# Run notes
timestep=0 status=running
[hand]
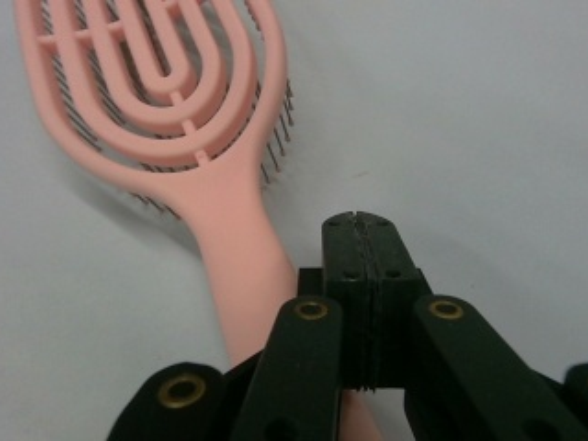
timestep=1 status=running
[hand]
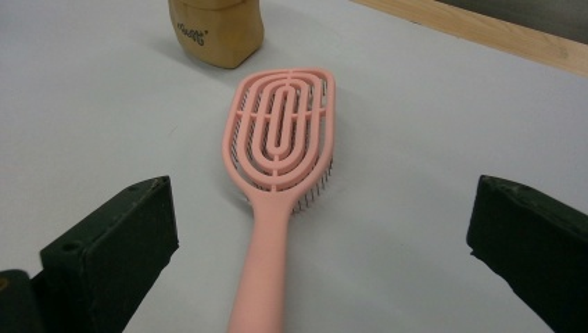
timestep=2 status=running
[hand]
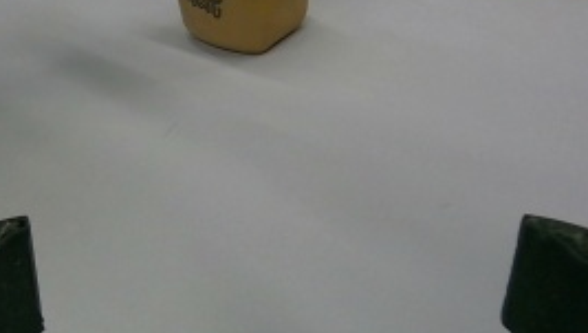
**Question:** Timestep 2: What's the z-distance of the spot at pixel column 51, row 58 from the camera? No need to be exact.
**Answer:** approx. 33 cm

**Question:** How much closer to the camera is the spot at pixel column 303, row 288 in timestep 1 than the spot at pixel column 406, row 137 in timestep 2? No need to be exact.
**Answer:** 6 cm

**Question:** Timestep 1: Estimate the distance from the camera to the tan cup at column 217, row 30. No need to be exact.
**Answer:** approx. 25 cm

